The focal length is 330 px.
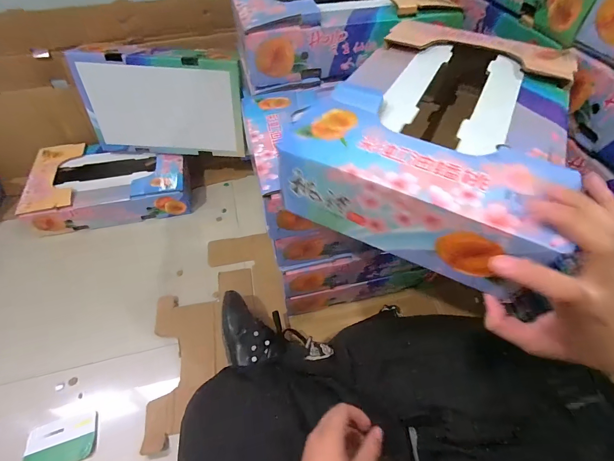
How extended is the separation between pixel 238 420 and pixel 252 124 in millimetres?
434

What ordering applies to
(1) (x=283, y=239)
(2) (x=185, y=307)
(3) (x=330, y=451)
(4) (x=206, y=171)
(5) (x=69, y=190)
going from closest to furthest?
(3) (x=330, y=451)
(1) (x=283, y=239)
(2) (x=185, y=307)
(5) (x=69, y=190)
(4) (x=206, y=171)

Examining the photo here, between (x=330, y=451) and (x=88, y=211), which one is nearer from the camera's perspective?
(x=330, y=451)

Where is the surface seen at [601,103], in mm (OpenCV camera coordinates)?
(400, -173, 442)

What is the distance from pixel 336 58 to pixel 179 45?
50.1cm

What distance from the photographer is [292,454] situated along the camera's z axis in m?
0.434

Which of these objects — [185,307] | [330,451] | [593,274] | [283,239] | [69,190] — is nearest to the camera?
[593,274]

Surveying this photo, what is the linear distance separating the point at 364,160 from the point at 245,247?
2.072 ft

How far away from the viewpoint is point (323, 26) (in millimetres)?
551

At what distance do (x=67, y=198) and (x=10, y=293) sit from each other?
42.1 cm

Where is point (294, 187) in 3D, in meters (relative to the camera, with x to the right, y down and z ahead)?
(-0.013, -0.044, 0.331)

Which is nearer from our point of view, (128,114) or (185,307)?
(185,307)

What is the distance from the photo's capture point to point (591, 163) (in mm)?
476

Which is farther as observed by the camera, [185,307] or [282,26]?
[185,307]

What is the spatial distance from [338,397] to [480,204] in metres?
0.383

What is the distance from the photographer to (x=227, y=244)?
85.3 centimetres

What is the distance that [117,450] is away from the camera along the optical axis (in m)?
0.553

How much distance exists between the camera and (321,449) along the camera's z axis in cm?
36.7

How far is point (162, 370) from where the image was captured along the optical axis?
0.639 metres

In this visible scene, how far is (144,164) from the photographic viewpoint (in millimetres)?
945

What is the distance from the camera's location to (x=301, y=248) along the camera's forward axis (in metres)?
0.525

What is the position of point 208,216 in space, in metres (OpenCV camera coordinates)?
(-0.282, -0.039, 0.932)

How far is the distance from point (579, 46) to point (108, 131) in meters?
1.008
